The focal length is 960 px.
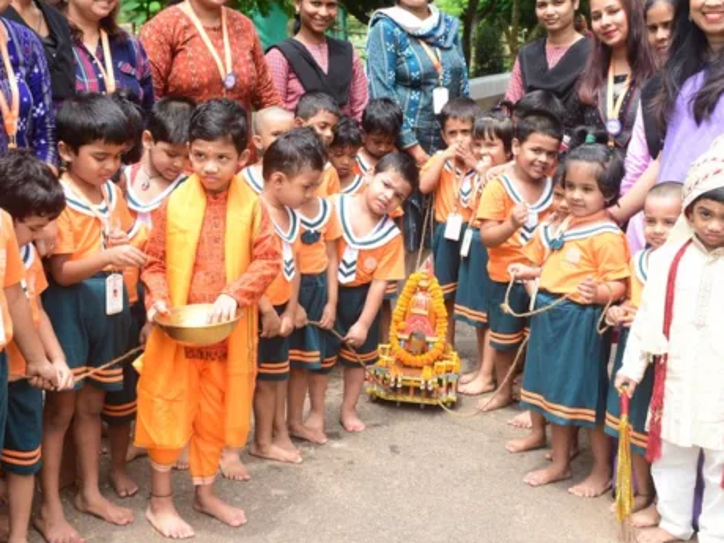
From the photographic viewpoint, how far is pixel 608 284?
3.94m

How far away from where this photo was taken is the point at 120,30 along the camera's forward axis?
442cm

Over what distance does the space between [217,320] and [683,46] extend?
2078 mm

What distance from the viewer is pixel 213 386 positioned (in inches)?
144

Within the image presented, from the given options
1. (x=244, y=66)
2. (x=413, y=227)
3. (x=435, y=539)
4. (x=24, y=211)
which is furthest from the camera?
(x=413, y=227)

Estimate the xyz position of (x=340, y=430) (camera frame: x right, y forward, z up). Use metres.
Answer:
(-0.10, 4.77, -0.79)

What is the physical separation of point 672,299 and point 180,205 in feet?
6.03

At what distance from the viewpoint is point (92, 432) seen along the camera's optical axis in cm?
378

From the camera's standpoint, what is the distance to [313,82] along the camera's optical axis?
548cm

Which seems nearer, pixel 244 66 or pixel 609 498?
pixel 609 498

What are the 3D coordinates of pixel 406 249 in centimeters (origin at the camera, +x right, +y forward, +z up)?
(30, 652, 15)

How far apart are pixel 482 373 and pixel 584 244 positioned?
1531 mm

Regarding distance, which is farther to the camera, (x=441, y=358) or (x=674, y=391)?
(x=441, y=358)

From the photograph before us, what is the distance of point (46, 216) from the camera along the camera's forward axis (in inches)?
124

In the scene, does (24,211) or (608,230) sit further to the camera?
(608,230)

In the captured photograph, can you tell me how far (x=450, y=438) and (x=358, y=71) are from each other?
2.34 m

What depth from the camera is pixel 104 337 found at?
142 inches

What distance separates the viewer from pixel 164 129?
150 inches

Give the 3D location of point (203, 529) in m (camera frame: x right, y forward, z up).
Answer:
(-0.61, 3.74, -1.00)

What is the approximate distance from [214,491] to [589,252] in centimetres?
186

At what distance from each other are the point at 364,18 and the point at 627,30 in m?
7.87

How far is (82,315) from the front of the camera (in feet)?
11.5

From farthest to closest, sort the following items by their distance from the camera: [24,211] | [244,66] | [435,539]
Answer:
1. [244,66]
2. [435,539]
3. [24,211]
